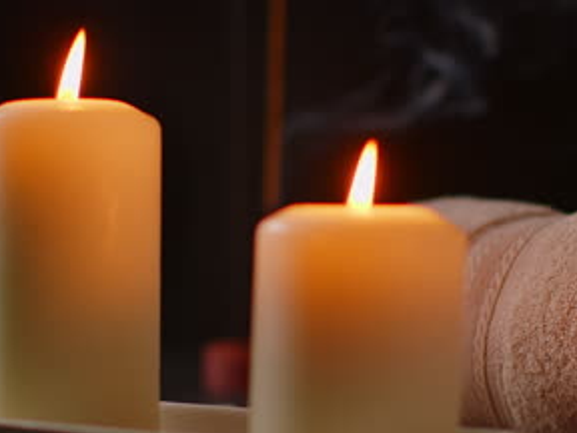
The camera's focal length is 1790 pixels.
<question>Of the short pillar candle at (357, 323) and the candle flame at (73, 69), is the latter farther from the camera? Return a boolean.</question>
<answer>true</answer>
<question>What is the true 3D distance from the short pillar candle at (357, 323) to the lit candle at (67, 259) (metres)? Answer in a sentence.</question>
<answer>The 3D distance between the short pillar candle at (357, 323) and the lit candle at (67, 259) comes to 0.119 metres.</answer>
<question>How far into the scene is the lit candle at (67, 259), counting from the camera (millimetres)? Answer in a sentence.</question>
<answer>The lit candle at (67, 259) has a depth from the camera of 607 millimetres.</answer>
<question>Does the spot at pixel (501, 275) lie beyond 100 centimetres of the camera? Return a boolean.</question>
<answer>false</answer>
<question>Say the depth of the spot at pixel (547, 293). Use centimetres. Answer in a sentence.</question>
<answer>In camera coordinates, the spot at pixel (547, 293) has a depth of 71.5 centimetres.</answer>
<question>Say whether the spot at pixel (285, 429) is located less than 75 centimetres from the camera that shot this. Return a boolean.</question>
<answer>true</answer>
